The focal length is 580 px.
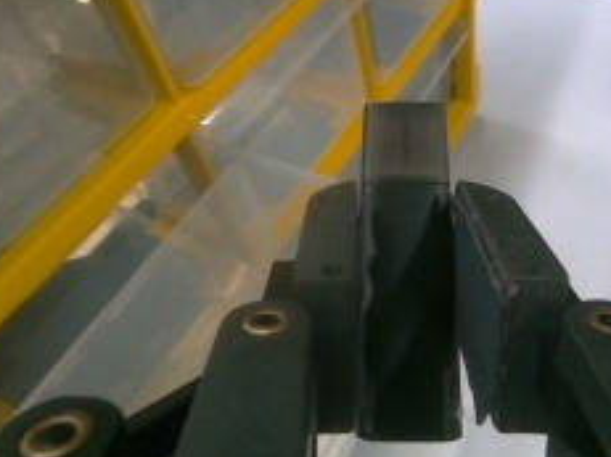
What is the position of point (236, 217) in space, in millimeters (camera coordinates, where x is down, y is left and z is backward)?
(-4, 25, -216)

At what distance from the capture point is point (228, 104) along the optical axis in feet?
0.724

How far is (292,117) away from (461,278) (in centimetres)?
19.6

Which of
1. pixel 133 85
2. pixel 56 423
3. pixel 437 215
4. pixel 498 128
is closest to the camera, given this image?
pixel 56 423

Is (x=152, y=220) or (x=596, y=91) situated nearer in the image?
(x=152, y=220)

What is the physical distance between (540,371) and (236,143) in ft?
0.562

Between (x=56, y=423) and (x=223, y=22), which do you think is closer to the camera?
(x=56, y=423)

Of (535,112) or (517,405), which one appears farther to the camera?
(535,112)

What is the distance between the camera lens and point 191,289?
208 millimetres

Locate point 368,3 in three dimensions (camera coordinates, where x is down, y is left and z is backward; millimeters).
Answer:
(-117, -33, -290)

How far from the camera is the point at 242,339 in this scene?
2.69 inches

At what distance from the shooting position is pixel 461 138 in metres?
0.459

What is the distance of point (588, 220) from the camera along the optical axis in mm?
388

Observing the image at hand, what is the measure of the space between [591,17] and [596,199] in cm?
23.1

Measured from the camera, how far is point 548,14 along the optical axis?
1.760 feet

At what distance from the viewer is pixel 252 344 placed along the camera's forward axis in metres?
0.067

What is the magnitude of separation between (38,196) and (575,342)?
160 mm

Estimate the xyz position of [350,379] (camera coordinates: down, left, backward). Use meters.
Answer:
(0.020, -0.006, -0.079)

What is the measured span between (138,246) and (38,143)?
0.066 m

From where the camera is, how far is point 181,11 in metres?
0.192

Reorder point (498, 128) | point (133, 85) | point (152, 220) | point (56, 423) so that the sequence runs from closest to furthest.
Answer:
point (56, 423)
point (133, 85)
point (152, 220)
point (498, 128)

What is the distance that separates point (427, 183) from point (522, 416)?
0.037 m

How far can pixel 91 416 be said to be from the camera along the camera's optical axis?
6.4 centimetres
